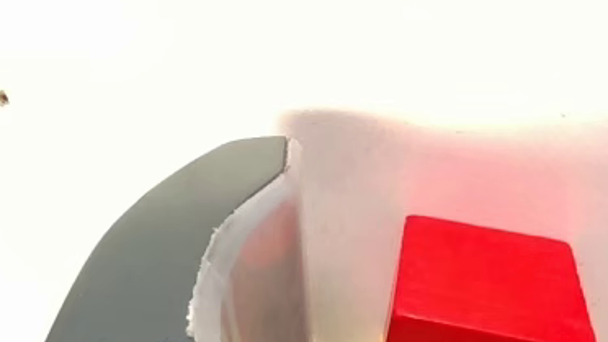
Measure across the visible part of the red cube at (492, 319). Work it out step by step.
True span ≈ 4.0 cm
Edges: (392, 302), (594, 338)
Apparent span = sqrt((594 - 392)^2 + (338 - 302)^2) = 205 px
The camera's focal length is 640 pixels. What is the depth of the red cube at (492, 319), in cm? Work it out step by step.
Depth = focal length * true span / apparent span = 640 * 4.0 / 205 = 12.5 cm
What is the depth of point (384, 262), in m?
0.168
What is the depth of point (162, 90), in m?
0.159
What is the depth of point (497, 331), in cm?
12.4
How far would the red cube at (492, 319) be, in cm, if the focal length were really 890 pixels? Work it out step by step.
Depth = focal length * true span / apparent span = 890 * 4.0 / 205 = 17.4 cm
